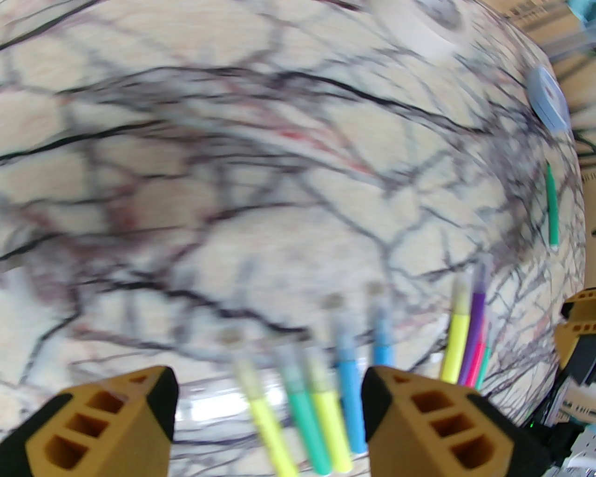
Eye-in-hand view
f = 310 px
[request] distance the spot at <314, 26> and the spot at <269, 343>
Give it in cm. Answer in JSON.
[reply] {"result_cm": 22.2}
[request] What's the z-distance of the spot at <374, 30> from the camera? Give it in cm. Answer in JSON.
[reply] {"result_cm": 20.8}
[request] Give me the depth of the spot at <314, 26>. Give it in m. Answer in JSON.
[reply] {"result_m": 0.192}
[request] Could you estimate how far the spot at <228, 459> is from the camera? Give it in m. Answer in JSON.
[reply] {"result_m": 0.170}
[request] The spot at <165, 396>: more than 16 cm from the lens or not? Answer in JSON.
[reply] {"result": false}
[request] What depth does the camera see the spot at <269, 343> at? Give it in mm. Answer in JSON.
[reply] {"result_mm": 179}
